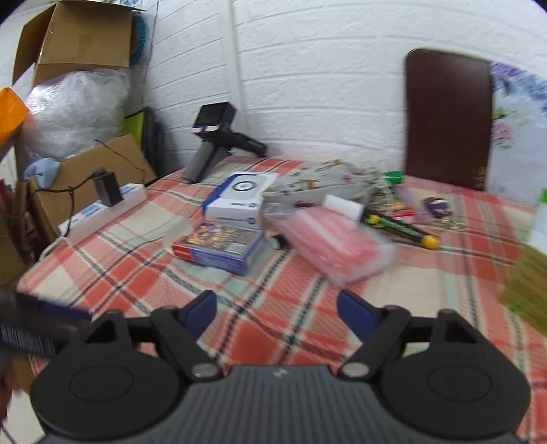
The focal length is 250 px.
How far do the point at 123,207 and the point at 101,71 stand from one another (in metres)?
0.461

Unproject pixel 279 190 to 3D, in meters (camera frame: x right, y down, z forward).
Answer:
(-0.001, -0.052, 0.291)

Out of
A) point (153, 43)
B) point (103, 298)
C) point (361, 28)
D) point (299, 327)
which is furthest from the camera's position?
point (153, 43)

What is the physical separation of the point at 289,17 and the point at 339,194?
41.5 cm

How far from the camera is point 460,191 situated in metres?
0.353

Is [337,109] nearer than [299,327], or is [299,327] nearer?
[299,327]

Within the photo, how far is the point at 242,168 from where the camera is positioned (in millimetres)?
507

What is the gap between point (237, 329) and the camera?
0.190 metres

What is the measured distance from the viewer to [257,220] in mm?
297

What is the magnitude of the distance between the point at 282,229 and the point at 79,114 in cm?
62.8

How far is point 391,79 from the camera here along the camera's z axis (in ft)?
1.210

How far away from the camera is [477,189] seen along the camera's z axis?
1.204 feet

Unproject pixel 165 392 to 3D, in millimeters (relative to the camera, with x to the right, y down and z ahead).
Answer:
(-26, 36, 46)

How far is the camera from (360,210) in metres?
0.255

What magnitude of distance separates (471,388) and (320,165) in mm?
285

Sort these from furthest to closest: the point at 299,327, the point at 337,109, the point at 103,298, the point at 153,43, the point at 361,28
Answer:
the point at 153,43
the point at 337,109
the point at 361,28
the point at 103,298
the point at 299,327

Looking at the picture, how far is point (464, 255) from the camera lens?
22.4cm

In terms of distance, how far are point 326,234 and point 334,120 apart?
342 millimetres

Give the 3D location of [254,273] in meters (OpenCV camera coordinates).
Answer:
(-0.026, 0.037, 0.247)

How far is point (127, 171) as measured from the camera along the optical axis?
0.549 meters

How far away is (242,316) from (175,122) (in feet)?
2.255

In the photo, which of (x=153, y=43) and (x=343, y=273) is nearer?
(x=343, y=273)

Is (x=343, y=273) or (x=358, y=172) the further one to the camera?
(x=358, y=172)
